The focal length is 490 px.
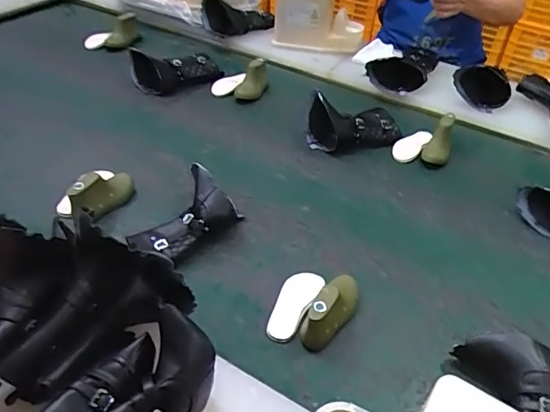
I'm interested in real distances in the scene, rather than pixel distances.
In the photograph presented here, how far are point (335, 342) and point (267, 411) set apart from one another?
0.17 meters

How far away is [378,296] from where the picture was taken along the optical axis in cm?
77.8

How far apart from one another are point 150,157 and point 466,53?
106.9 centimetres

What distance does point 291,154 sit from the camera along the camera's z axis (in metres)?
1.05

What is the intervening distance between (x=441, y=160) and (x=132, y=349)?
78.7cm

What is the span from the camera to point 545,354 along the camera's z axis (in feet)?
2.05

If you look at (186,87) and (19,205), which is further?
(186,87)

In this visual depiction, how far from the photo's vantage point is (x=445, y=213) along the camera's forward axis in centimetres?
94.9

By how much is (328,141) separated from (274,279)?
0.39 m

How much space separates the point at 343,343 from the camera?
0.70m

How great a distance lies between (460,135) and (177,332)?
0.88m

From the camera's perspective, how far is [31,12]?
4.746 feet

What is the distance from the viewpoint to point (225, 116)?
116.4 cm

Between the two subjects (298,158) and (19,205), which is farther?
(298,158)

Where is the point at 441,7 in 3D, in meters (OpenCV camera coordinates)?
(0.393, -0.470, 1.149)

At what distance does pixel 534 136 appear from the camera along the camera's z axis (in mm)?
1106

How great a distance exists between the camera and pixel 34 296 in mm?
539

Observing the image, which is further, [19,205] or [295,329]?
[19,205]

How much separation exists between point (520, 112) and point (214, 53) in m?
0.82

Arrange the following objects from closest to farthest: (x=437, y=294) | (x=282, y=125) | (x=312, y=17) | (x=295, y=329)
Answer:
1. (x=295, y=329)
2. (x=437, y=294)
3. (x=282, y=125)
4. (x=312, y=17)

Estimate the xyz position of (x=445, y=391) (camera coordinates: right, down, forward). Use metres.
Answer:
(0.146, 0.160, 0.418)

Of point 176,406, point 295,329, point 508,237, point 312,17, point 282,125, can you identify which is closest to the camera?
point 176,406

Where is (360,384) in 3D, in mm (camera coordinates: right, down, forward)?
(116, 244, 663)
